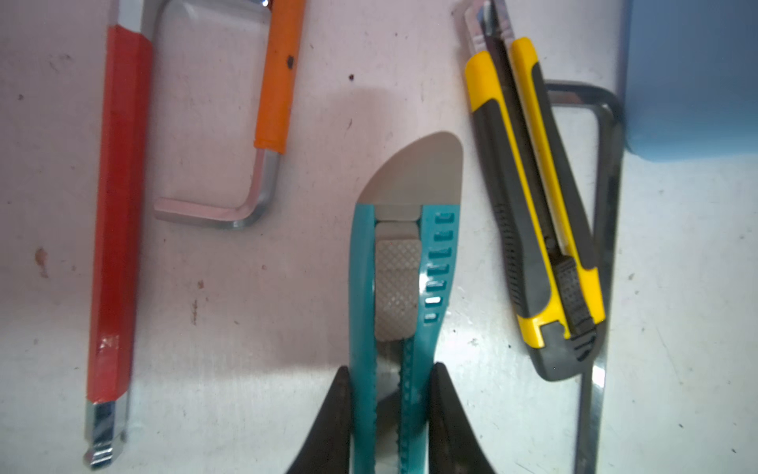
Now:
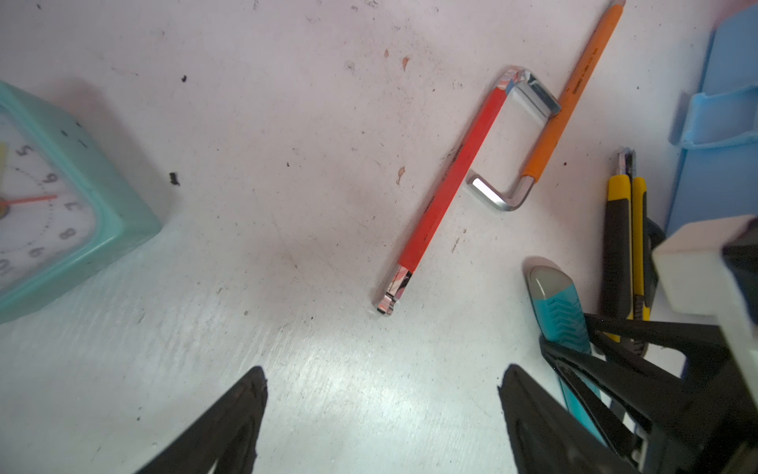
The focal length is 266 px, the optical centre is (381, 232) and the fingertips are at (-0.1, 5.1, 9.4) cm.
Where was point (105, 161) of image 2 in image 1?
out of view
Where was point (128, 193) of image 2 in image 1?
out of view
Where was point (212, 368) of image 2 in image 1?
out of view
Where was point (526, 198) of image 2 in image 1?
[269, 189]
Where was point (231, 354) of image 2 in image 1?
out of view
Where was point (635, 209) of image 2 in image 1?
[526, 101]
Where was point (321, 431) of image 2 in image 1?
out of view
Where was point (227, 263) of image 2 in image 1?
out of view
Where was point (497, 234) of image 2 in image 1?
[264, 261]
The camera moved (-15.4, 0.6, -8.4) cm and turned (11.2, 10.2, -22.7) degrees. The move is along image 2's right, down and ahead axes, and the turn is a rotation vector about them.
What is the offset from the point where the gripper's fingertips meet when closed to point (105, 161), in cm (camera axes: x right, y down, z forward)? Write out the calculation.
In image 1: out of view, so can't triangulate
Estimated depth ≈ 11.3 cm
Right of the camera ≈ -11.8 cm
Down from the camera ≈ -2.8 cm
Offset = (right, down, depth) - fingertips = (-11.8, -2.8, 11.3) - (-0.1, 5.1, 9.4) = (-11.7, -7.9, 1.9) cm
Between the fingers? no
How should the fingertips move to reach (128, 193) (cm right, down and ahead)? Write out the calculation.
In image 1: out of view, so can't triangulate
Estimated depth ≈ 11.4 cm
Right of the camera = (x - centre x) * depth / focal length = (128 - 381) * 11.4 / 266 = -10.8 cm
Down from the camera = (y - centre y) * depth / focal length = (193 - 232) * 11.4 / 266 = -1.7 cm
Offset = (right, down, depth) - fingertips = (-10.8, -1.7, 11.4) - (-0.1, 5.1, 9.4) = (-10.7, -6.8, 2.0) cm
Between the fingers? no
